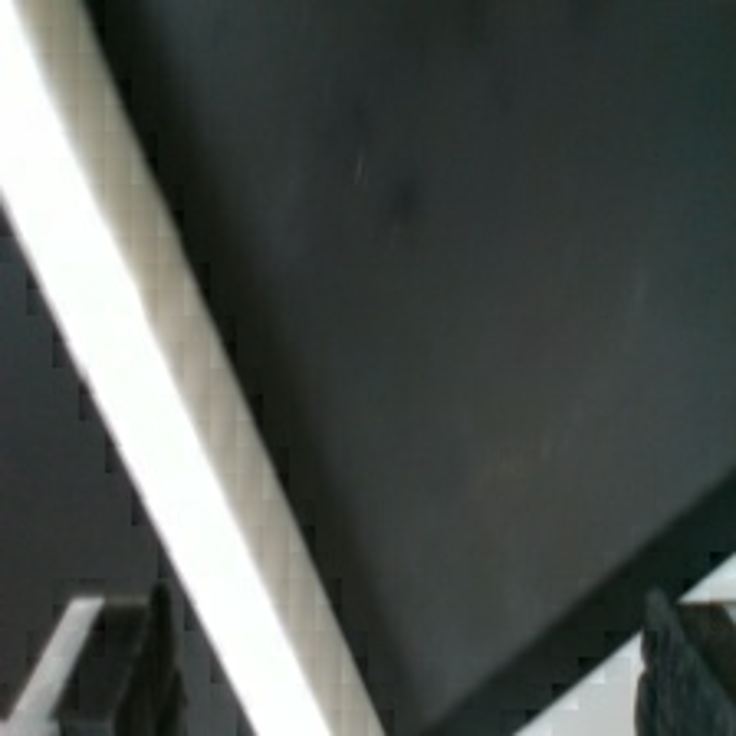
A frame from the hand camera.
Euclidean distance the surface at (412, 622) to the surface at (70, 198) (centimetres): 13.3
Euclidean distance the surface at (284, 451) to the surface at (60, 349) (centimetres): 7.5
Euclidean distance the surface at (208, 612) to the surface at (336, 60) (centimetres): 10.0
